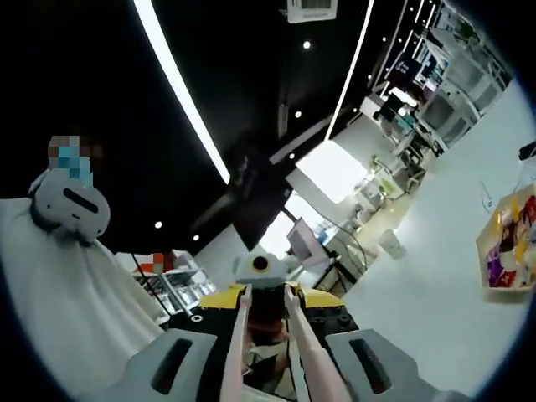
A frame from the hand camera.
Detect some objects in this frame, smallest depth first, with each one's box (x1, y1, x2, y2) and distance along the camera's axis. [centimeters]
- white paper cup: [379, 229, 405, 259]; 49.2 cm
- computer monitor: [287, 219, 329, 270]; 89.4 cm

